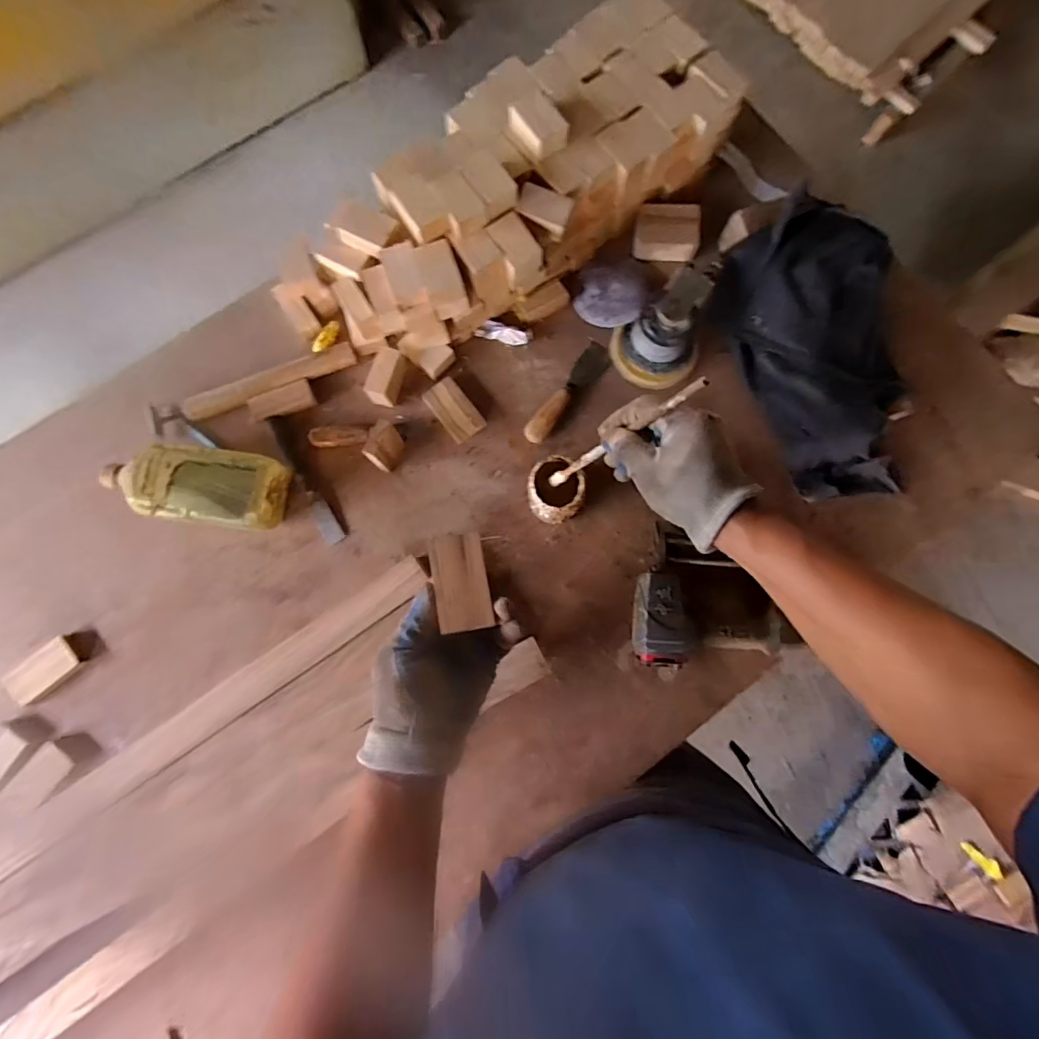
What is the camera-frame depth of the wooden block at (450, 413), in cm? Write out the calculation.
Edge pixels: (433, 384), (473, 435)
Physical size across the view ≈ 8.7 cm
Size in pixels = sqrt((473 - 433)^2 + (435 - 384)^2) = 65 px
Focal length ≈ 490 px
Distance from the camera = focal length * physical size / size in pixels = 490 * 8.7 / 65 = 65.6 cm
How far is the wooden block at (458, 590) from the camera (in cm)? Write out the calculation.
Edge pixels: (449, 534), (467, 632)
Physical size across the view ≈ 8.3 cm
Size in pixels = sqrt((467 - 449)^2 + (632 - 534)^2) = 100 px
Distance from the camera = focal length * physical size / size in pixels = 490 * 8.3 / 100 = 40.7 cm
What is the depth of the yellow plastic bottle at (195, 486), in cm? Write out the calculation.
Edge pixels: (102, 471), (289, 497)
Physical size across the view ≈ 23.2 cm
Size in pixels = sqrt((289 - 102)^2 + (497 - 471)^2) = 189 px
Distance from the camera = focal length * physical size / size in pixels = 490 * 23.2 / 189 = 60.1 cm
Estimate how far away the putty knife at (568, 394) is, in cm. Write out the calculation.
Edge pixels: (605, 347), (530, 442)
Physical size across the view ≈ 16.4 cm
Size in pixels = sqrt((605 - 530)^2 + (442 - 347)^2) = 121 px
Distance from the camera = focal length * physical size / size in pixels = 490 * 16.4 / 121 = 66.4 cm
